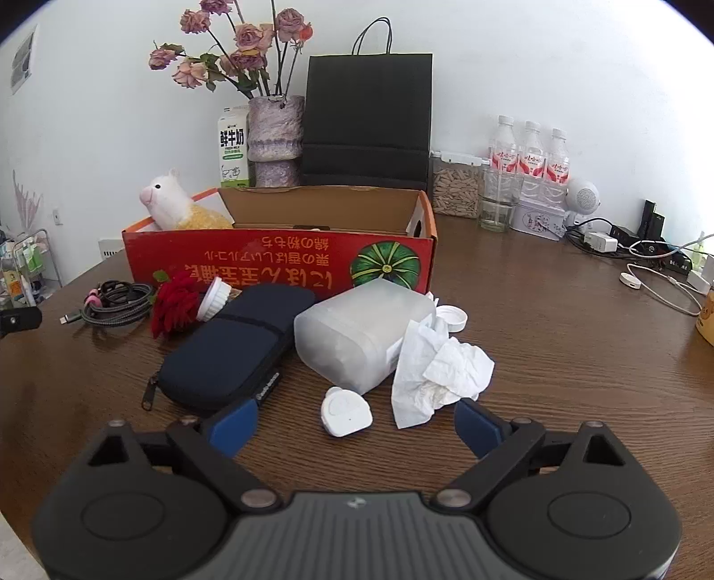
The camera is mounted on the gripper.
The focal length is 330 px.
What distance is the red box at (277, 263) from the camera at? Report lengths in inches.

11.3 in

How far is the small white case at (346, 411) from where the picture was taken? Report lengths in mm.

183 mm

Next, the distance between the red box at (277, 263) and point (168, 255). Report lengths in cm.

12.5 cm

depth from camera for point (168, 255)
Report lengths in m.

0.297 m

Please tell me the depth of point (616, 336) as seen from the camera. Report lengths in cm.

27.5 cm

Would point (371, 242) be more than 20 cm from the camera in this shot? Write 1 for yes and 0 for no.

1

